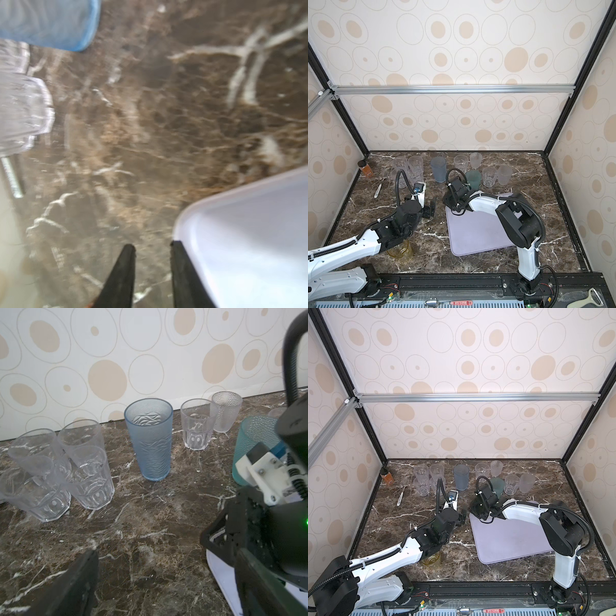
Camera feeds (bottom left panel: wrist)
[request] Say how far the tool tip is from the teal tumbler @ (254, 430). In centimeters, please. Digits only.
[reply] 26.8
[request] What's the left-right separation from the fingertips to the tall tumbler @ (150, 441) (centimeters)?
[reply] left: 2.2
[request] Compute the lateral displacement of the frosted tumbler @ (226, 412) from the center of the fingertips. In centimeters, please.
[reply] right: 15.3
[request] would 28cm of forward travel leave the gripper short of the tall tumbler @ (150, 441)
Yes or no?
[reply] no
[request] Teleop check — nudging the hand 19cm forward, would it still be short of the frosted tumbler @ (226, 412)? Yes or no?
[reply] yes
